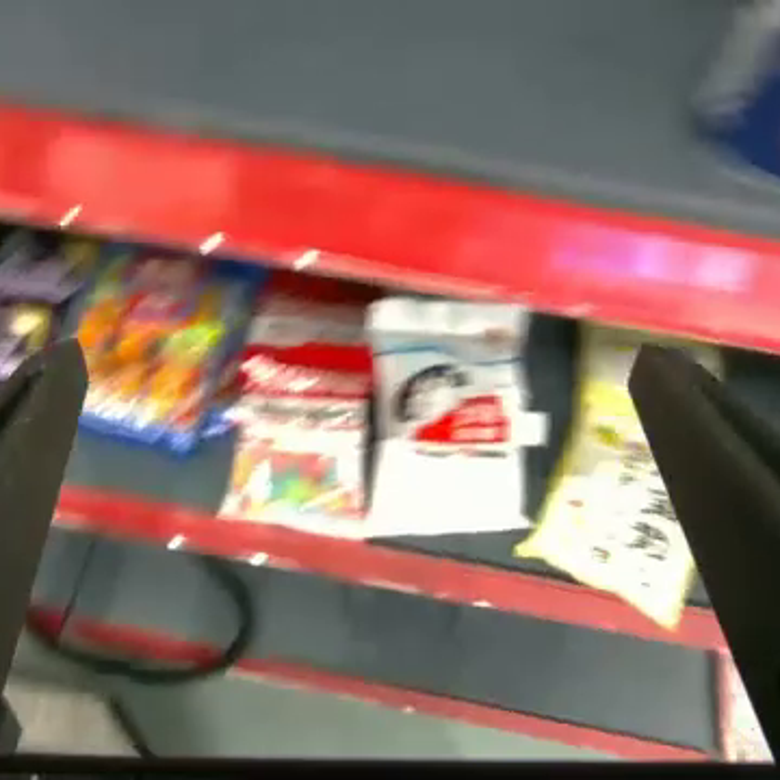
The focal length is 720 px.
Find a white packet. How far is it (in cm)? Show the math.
Position in the image: (456, 423)
Edges: (377, 415), (543, 417)
Span in the image = √((543 - 377)² + (417 - 415)²) = 166 px
Real span ≈ 15.4 cm
Distance = focal length · real span / span in the image = 720 · 15.4 / 166 = 66.8 cm
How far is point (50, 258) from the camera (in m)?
0.729
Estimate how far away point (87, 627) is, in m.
0.968
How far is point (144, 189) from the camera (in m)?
0.269
